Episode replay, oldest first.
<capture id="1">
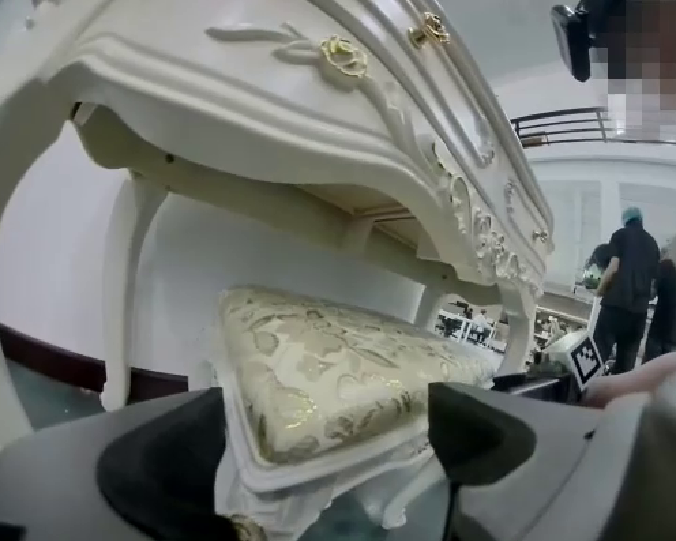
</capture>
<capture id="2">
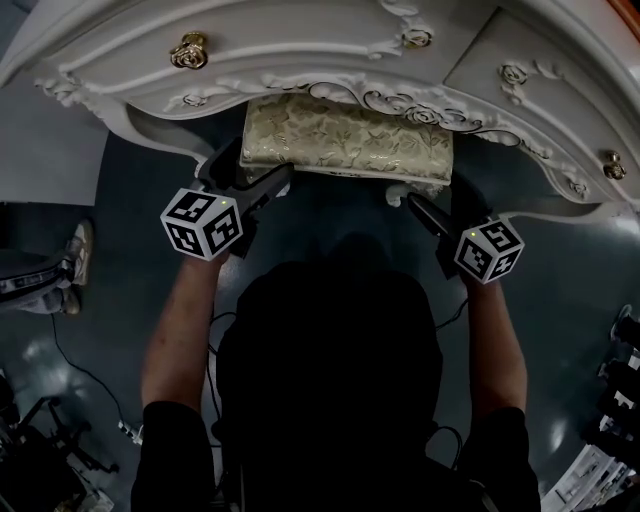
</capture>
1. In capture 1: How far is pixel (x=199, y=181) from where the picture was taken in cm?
35.5
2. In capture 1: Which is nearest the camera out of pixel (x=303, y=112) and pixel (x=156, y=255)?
pixel (x=303, y=112)
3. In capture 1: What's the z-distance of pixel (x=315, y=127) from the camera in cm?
9.3
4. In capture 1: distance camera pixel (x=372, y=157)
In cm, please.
11.8
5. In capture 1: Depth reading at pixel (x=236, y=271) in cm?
46.1
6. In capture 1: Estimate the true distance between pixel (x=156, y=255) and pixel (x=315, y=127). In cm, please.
47.7
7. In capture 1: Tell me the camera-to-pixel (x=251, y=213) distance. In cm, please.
43.0
